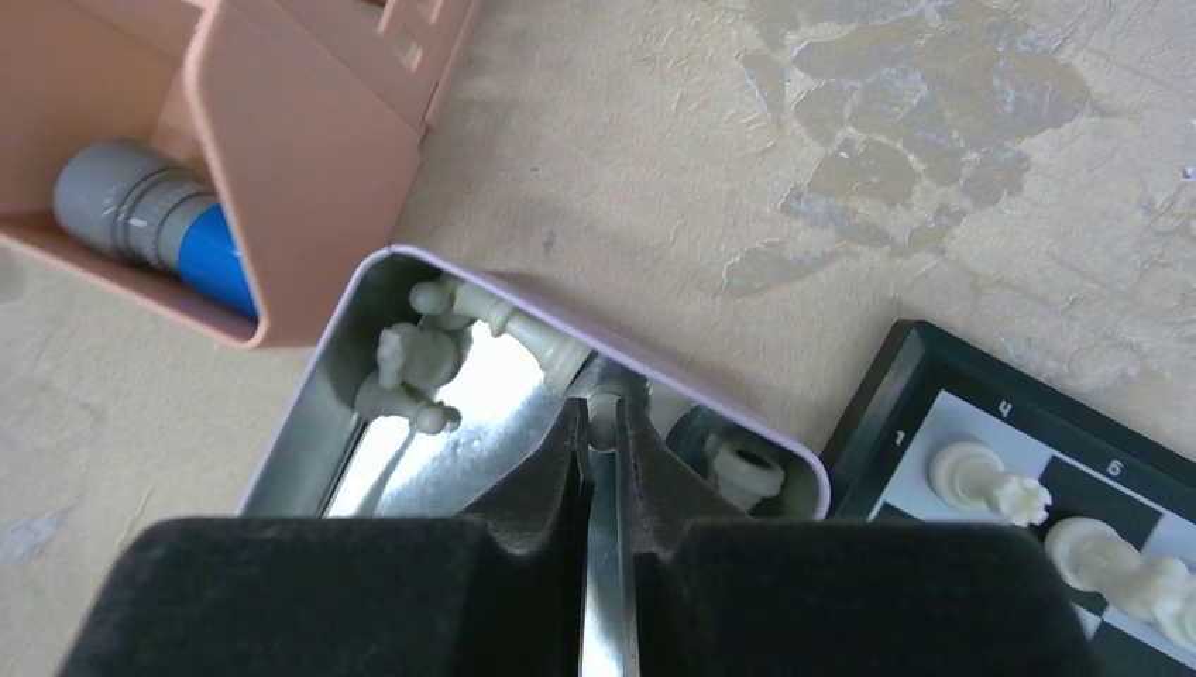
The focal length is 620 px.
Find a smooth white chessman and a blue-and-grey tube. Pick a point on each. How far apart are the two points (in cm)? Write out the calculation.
Smooth white chessman: pixel (973, 485), depth ≈ 15.1 cm
Blue-and-grey tube: pixel (134, 203), depth ≈ 15.7 cm
Gap in the image plane ≈ 22.5 cm
Depth gap = 15.7 − 15.1 = 0.6 cm
Distance = √(gap in the image plane² + depth gap²) = √(22.5² + 0.6²) = 22.5 cm
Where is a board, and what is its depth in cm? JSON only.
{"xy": [940, 395], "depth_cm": 15.9}
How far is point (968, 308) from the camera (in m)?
0.174
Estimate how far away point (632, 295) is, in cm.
18.0
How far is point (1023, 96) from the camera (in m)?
0.173
